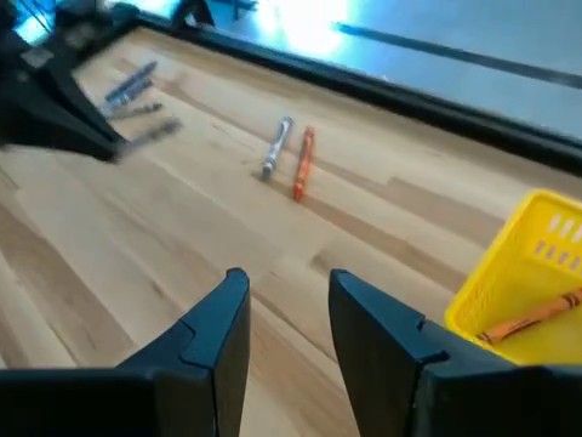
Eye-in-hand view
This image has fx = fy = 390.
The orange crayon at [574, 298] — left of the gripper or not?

no

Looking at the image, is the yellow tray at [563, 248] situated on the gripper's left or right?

Hmm, right.

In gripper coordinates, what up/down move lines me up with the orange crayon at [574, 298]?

You'd move 7.7 cm down.

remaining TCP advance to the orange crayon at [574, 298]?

It's 11.6 cm.

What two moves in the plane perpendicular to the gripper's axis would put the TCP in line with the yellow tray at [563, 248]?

The gripper should go 18.5 cm right and 5.0 cm down.

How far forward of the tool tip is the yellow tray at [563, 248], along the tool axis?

It's 13.1 cm.

